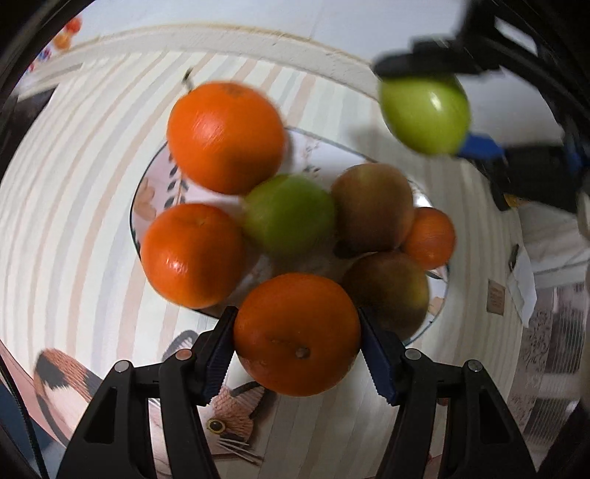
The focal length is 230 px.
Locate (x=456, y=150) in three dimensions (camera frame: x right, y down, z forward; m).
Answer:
(0.083, -0.052, 0.087)

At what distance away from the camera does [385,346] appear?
0.258 feet

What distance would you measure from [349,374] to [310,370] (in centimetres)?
11.5

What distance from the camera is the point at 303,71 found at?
0.23m

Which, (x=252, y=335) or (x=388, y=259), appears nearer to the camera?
(x=252, y=335)

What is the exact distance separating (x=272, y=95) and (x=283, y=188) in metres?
0.17

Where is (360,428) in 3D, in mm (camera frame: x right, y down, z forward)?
(62, 173, 163)

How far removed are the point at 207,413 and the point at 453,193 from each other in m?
0.38

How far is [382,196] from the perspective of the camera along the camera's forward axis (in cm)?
13.6

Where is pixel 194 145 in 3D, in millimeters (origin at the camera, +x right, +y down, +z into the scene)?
(-57, -59, 108)

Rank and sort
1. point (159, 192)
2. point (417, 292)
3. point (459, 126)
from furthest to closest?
point (159, 192), point (417, 292), point (459, 126)

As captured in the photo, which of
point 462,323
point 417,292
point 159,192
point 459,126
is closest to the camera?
point 459,126

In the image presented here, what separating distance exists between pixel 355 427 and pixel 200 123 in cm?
27.0

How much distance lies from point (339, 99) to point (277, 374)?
0.961ft

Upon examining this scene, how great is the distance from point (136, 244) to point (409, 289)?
17.8 cm

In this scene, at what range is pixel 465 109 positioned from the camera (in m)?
0.07

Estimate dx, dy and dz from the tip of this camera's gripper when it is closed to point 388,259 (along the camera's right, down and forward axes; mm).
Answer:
(58, -29, 3)

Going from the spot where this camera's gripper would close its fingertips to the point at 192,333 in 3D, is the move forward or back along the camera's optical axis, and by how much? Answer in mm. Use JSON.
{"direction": "forward", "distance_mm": 20}

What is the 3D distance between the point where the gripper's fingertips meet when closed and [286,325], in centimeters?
4.4

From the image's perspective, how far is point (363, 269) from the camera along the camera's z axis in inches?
5.52

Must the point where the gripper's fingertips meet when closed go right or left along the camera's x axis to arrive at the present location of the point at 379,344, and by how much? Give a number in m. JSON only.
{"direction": "right", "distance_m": 0.033}

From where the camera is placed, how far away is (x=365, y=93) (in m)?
0.25

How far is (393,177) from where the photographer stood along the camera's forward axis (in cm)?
14.0

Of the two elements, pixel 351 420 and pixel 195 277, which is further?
pixel 351 420

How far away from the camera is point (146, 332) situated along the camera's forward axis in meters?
0.14

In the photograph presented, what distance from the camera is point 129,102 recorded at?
0.17 m

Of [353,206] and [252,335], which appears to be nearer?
[252,335]
